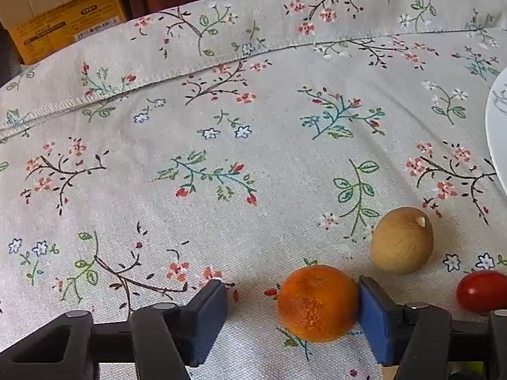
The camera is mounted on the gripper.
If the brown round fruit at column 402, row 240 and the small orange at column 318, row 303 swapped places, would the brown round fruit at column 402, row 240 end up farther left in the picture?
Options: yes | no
yes
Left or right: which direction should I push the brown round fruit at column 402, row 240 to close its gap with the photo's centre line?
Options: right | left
left
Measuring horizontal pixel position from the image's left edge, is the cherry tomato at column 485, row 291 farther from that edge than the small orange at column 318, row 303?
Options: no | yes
yes
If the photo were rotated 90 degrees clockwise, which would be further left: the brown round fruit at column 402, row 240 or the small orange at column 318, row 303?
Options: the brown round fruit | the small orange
the small orange
